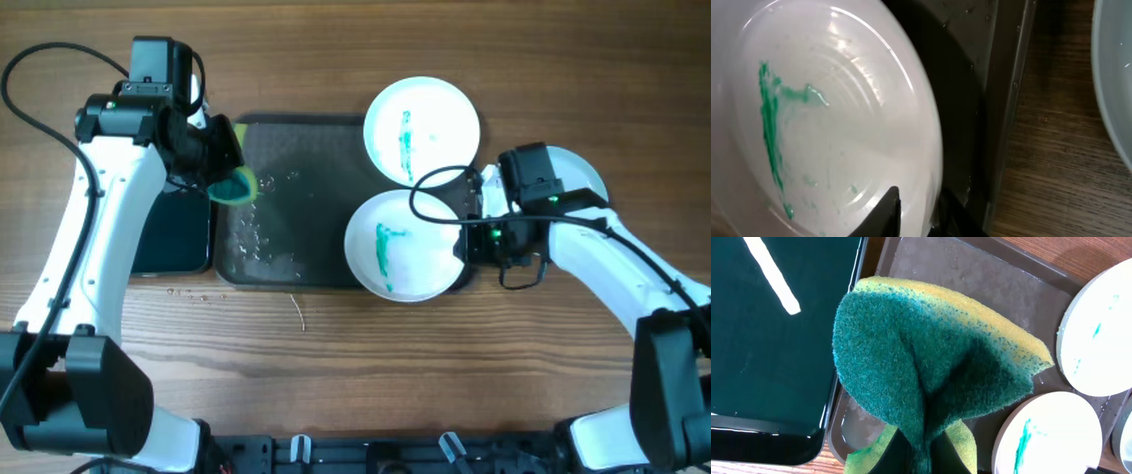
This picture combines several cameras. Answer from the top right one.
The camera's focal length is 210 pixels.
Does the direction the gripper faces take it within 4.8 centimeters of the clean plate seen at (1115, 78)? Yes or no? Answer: No
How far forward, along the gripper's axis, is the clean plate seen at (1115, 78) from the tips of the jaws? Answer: 0.8 centimeters
